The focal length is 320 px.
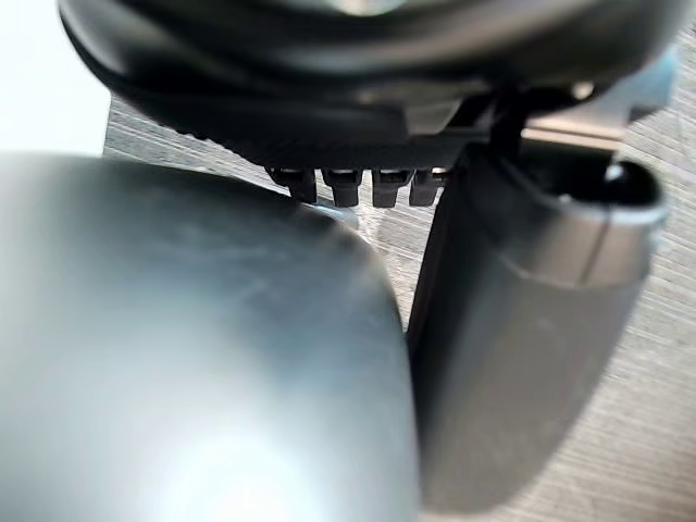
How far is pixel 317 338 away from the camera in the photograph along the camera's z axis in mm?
63

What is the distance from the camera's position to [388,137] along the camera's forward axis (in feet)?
0.176

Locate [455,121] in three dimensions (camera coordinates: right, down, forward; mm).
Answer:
(15, -25, 52)

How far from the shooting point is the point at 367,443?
0.195 ft

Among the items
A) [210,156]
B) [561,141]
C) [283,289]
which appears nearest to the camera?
[561,141]

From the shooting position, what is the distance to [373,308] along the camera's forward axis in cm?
7.5

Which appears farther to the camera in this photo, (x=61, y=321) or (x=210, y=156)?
(x=210, y=156)

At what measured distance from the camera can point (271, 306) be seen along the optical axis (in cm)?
6.3

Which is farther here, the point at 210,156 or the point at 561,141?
the point at 210,156

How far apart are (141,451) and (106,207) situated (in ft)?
0.150

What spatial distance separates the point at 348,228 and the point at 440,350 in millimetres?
47

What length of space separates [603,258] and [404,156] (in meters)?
0.039

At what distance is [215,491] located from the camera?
0.046m

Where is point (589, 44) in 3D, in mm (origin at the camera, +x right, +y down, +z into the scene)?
(27, -28, 38)

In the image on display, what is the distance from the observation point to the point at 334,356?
63 mm

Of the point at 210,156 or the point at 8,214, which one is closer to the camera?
the point at 8,214

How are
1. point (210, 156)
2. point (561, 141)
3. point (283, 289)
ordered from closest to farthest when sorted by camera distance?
point (561, 141) → point (283, 289) → point (210, 156)

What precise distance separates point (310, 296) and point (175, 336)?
25 millimetres

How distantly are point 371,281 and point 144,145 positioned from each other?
693 millimetres

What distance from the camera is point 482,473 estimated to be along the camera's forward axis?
0.225ft

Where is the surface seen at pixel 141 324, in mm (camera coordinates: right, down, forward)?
(-36, 8, 52)

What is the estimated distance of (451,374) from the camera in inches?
2.40

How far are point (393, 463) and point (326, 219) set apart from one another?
0.198 ft
